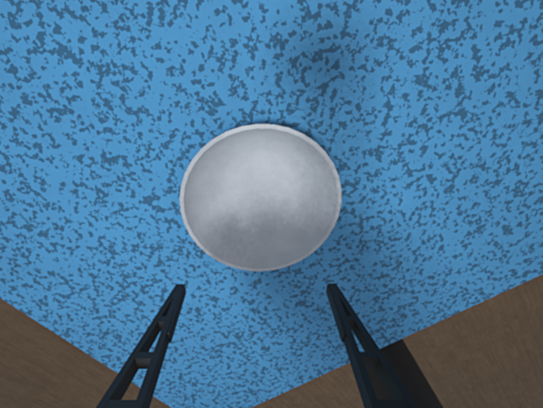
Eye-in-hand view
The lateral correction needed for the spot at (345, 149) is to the right.
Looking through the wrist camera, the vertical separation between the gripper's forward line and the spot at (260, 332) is 19.0 centimetres down.
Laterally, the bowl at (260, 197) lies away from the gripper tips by 0.4 centimetres right.
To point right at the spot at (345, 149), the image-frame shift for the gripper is up.
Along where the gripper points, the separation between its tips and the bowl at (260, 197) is 12.6 centimetres.
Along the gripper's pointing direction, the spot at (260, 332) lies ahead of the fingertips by 12.7 centimetres.
